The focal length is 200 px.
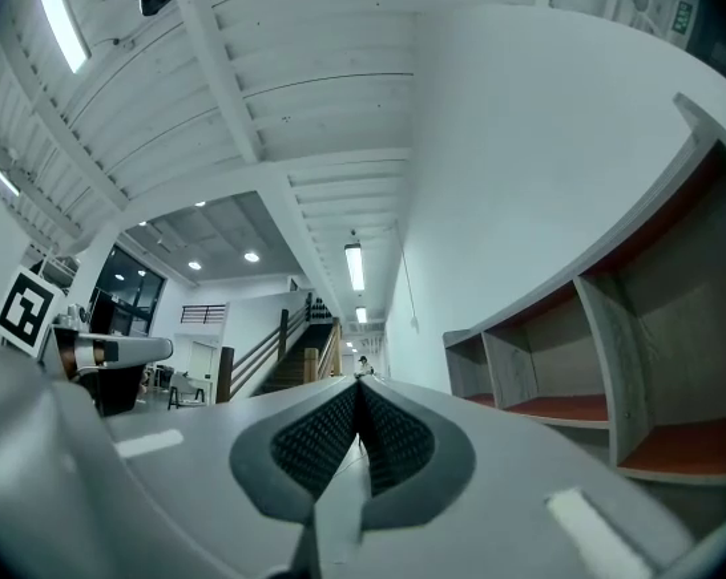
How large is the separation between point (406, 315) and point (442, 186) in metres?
1.532

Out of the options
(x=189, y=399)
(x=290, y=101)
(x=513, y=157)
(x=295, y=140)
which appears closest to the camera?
(x=513, y=157)

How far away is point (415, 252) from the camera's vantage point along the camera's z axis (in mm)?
1594

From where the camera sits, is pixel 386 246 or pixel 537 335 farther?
pixel 386 246

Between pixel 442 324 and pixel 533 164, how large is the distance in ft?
3.107

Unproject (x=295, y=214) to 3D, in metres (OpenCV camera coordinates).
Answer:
(-0.698, -0.777, 1.943)

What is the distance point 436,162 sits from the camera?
0.926 metres

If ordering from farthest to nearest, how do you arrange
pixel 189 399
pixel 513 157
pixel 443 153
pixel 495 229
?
pixel 189 399
pixel 443 153
pixel 495 229
pixel 513 157

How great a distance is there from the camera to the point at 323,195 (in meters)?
1.905

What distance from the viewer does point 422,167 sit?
3.828 feet

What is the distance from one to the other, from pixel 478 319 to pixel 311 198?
1.875m

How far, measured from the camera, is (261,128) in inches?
47.02

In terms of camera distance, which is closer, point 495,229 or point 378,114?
point 495,229

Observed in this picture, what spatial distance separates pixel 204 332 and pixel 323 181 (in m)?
7.609

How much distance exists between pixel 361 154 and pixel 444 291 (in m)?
1.168

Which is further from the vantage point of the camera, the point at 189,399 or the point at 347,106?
the point at 189,399

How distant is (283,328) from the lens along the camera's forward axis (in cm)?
458.2

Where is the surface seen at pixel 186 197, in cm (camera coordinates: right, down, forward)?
(-163.5, -84.1, 139.3)

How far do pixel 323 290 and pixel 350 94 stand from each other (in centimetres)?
278.8

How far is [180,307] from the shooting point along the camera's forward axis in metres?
6.326

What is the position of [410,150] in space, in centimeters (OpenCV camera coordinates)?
(36.1, -105.2, 131.2)

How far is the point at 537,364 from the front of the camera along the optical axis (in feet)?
1.340

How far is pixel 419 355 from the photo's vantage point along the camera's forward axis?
1.698m
